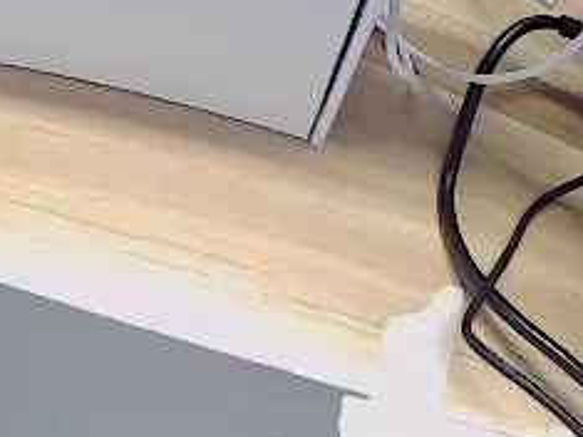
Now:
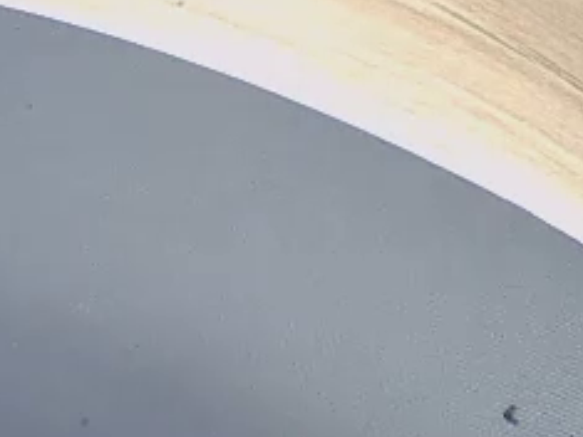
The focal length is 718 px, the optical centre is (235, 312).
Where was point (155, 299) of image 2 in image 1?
[143, 415]
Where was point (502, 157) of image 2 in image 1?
[271, 349]
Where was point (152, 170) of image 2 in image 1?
[138, 370]
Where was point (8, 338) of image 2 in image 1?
[92, 432]
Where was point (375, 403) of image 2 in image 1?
out of view
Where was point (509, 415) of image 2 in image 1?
out of view
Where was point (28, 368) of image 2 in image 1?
out of view
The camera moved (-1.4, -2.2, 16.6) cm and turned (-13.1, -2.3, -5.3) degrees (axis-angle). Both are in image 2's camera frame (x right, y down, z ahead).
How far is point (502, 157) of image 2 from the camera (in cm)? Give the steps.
Match in image 1: (271, 349)
Lens distortion: too large to triangulate
Depth ≈ 9.3 cm
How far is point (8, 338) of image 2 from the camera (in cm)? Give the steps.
Match in image 1: (92, 432)
Lens distortion: too large to triangulate
Depth ≈ 8.8 cm
